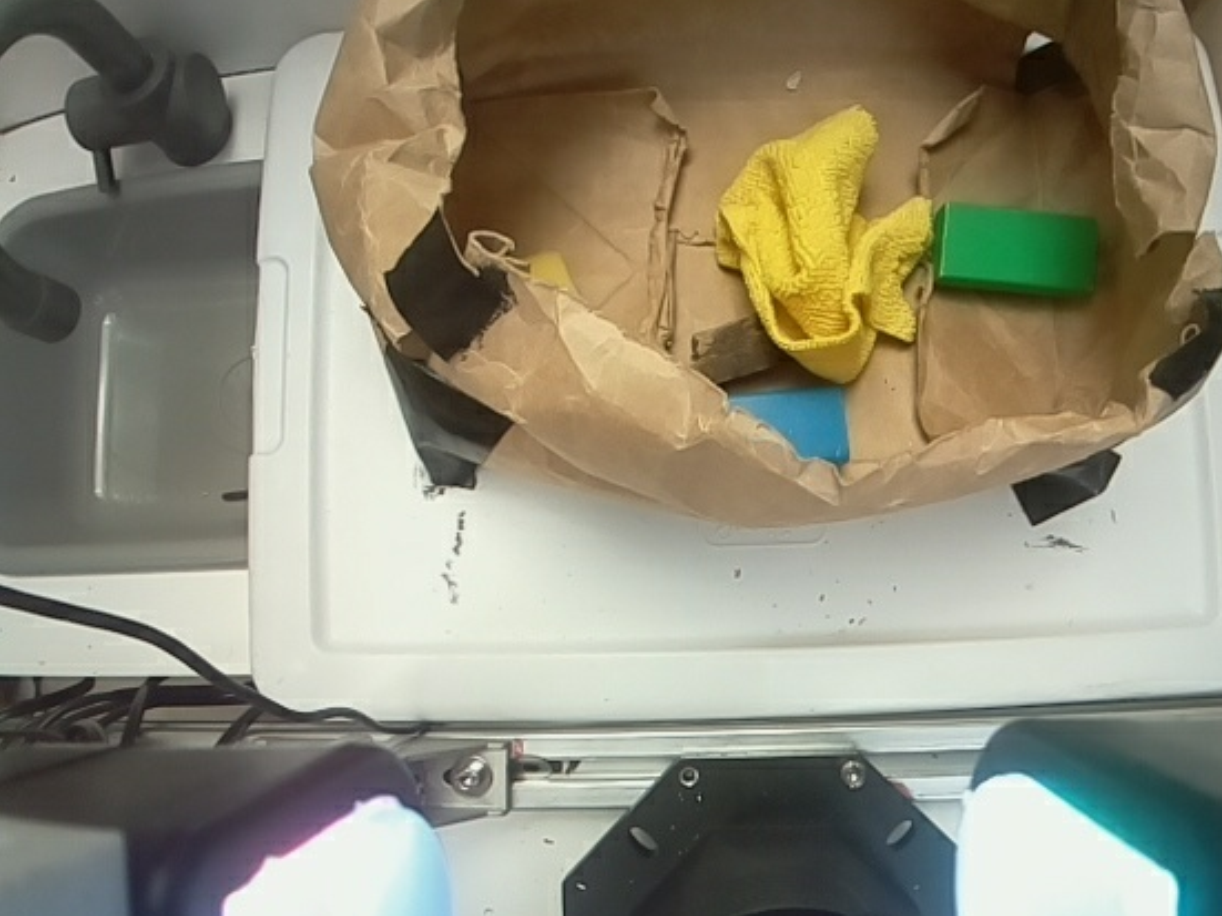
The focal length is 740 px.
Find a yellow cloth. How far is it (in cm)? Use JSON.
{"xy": [823, 231], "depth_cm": 24.8}
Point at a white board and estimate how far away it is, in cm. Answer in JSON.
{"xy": [777, 602], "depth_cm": 28.6}
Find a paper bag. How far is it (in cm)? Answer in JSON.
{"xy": [595, 391], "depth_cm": 17.2}
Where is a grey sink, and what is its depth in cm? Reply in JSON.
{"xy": [120, 364], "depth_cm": 36.9}
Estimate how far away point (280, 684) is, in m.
0.29
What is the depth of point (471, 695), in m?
0.29
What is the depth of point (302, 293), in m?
0.30
